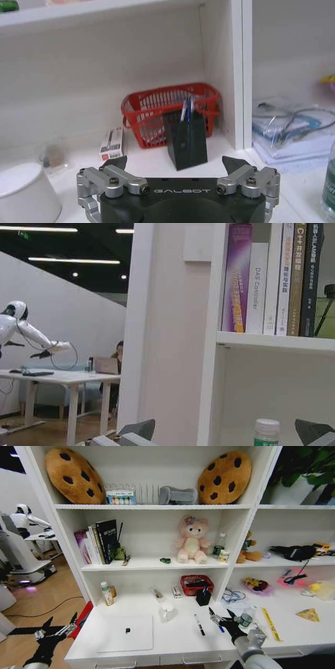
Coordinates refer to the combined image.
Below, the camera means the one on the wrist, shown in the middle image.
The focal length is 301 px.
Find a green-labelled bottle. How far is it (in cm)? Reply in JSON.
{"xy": [266, 435], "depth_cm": 48.8}
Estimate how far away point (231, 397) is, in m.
0.71
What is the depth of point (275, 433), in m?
0.49
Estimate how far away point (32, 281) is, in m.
4.04
